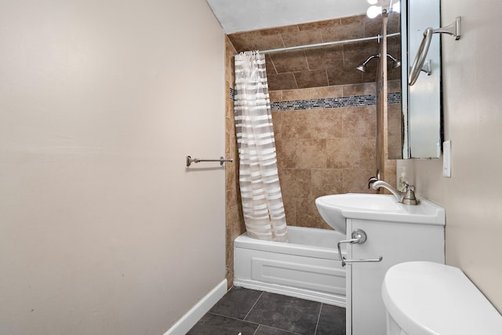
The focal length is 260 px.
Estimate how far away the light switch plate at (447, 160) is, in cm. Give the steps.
Opposite edges: (446, 140), (446, 177)
True span ≈ 14.2 cm
Span in pixels = 177 - 140 = 37 px
Depth = focal length · true span / span in pixels = 260 · 14.2 / 37 = 99.8 cm
